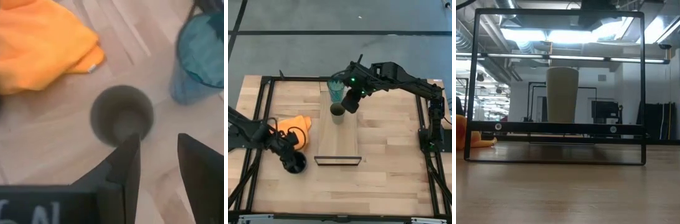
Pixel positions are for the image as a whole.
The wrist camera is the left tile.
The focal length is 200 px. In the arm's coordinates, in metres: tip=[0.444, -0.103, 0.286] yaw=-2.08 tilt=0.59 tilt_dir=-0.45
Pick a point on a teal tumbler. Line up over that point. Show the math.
Teal tumbler: pixel (213, 52)
Spot straight below the gripper: (149, 154)
Gap right in the picture ≈ 0.089 m
Gap up in the picture ≈ 0.137 m
Picture right, in the arm's axes = (cos(yaw), sin(yaw)) = (cos(-2.08), sin(-2.08)) = (-0.487, -0.873)
Picture up, in the arm's axes = (-sin(yaw), cos(yaw)) = (0.873, -0.487)
Move = gap right · picture right + gap up · picture up = 0.089 · (-0.487, -0.873) + 0.137 · (0.873, -0.487) = (0.076, -0.144) m
Goal = tip + move = (0.444, -0.103) + (0.076, -0.144) = (0.520, -0.247) m
Distance to move = √(0.076² + (-0.144)²) = 0.163 m
Lined up before the move (within 0.02 m)? 0.163 ≥ 0.02, so no
